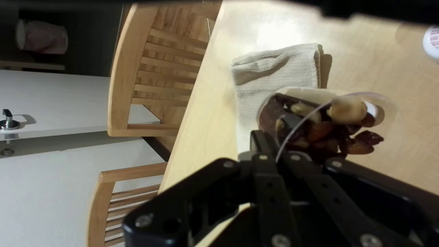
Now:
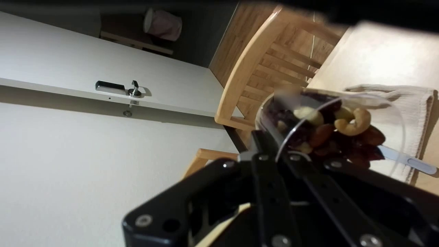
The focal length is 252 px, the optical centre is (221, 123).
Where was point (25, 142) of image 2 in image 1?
out of view
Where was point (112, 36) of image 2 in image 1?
out of view
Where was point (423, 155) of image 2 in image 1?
hidden
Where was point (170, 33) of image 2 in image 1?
[55, 46]
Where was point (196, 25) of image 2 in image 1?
[84, 32]
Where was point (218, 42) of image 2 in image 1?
[114, 46]
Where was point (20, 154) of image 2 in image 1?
out of view
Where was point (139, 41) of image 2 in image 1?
[14, 61]
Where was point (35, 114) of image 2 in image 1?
out of view
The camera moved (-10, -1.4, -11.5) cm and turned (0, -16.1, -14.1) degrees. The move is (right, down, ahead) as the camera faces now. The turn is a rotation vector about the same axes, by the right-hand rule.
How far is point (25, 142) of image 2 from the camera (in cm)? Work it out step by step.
In image 1: out of view, so can't triangulate
Estimated depth ~ 125.3 cm
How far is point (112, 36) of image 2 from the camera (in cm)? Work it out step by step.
In image 1: out of view, so can't triangulate
Estimated depth ~ 342.6 cm
